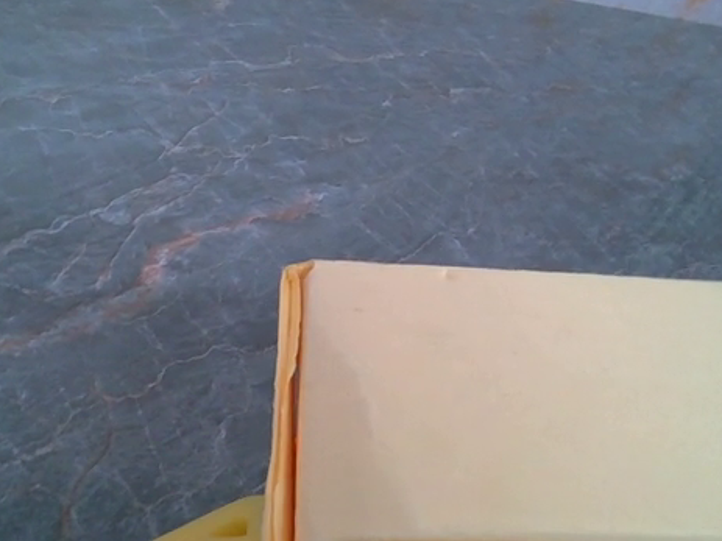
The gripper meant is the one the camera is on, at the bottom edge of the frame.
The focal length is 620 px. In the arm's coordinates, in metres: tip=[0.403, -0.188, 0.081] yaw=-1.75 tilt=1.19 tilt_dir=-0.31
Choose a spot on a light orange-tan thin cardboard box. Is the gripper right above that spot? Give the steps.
Light orange-tan thin cardboard box: pixel (591, 432)
Where the gripper would land: (302, 532)
Error right in the image ≈ 0.013 m
Error up in the image ≈ -0.007 m, after correcting for the viewing angle (in raw pixels, the point is above the landing spot)
Image right, in the arm's axes = (cos(yaw), sin(yaw)) = (cos(-1.75), sin(-1.75)) = (-0.178, -0.984)
Image up, in the arm's axes = (-sin(yaw), cos(yaw)) = (0.984, -0.178)
Move = error right × image right + error up × image up = 0.013 × (-0.178, -0.984) + (-0.007) × (0.984, -0.178) = (-0.009, -0.012) m
Goal = tip + move = (0.403, -0.188) + (-0.009, -0.012) = (0.394, -0.200) m
Length of the move = √((-0.009)² + (-0.012)²) = 0.015 m
Lined up (within 0.02 m)? 0.015 < 0.02, so yes
